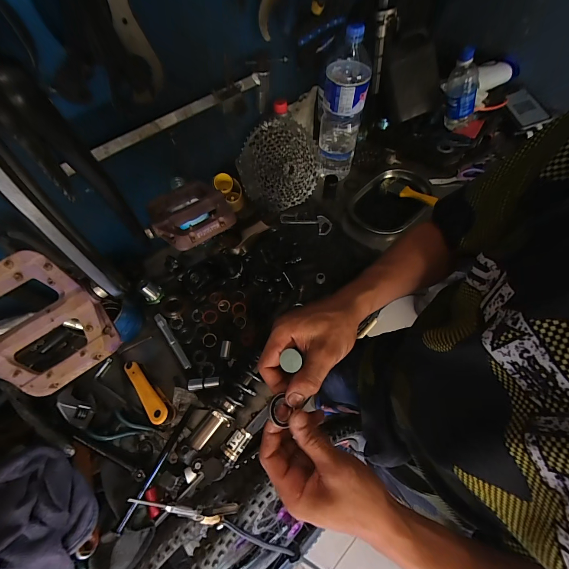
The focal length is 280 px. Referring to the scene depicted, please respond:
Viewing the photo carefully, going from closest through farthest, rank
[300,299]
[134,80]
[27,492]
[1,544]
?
1. [1,544]
2. [27,492]
3. [134,80]
4. [300,299]

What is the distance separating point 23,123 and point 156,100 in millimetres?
337

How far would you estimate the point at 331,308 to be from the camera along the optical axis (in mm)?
296

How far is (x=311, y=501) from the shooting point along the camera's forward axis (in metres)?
0.24

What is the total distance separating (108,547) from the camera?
391 mm

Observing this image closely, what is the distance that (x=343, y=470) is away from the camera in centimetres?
24.6

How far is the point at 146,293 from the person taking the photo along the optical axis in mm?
570

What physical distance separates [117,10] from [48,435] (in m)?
0.58

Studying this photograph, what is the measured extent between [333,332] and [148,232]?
0.25 meters

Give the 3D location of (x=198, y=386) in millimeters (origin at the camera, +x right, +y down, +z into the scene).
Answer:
(-152, 182, 501)

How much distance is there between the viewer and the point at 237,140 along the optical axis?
592 millimetres

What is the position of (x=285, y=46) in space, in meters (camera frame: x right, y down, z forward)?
(0.002, -0.456, 0.541)

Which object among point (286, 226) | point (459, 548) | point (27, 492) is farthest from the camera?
point (286, 226)

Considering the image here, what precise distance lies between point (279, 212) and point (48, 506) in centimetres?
64.6

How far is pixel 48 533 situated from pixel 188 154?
24.06 inches

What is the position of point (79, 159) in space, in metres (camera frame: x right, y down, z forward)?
(-0.159, -0.097, 0.219)

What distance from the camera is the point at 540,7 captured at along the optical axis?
2.138 feet

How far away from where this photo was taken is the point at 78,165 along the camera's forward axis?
0.22 meters

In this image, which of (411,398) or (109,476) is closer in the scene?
(411,398)

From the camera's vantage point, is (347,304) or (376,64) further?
(376,64)

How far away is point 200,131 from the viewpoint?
0.54 metres

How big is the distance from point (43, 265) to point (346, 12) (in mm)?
733

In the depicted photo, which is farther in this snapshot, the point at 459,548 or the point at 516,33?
the point at 516,33
